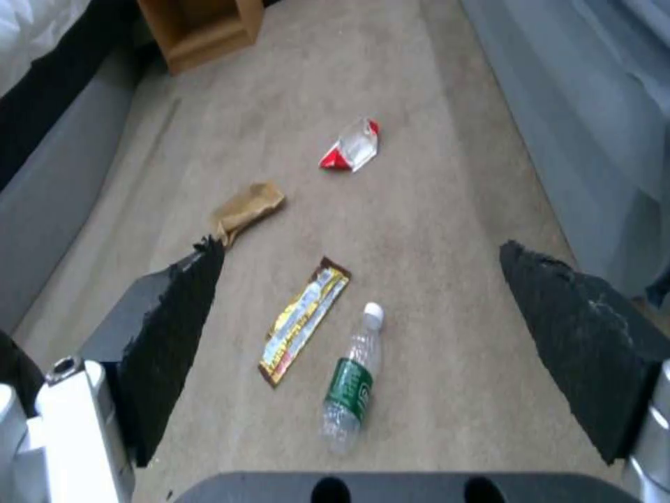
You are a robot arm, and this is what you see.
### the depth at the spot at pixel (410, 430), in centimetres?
Approximately 48.3 centimetres.

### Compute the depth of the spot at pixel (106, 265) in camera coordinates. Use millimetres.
901 millimetres or so.

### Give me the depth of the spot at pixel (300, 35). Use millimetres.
Around 1337 millimetres.

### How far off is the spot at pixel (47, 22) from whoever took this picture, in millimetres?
Approximately 988 millimetres.

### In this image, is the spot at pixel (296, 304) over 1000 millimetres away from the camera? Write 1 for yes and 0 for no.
0

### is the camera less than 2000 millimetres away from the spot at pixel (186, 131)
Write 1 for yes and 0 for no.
1

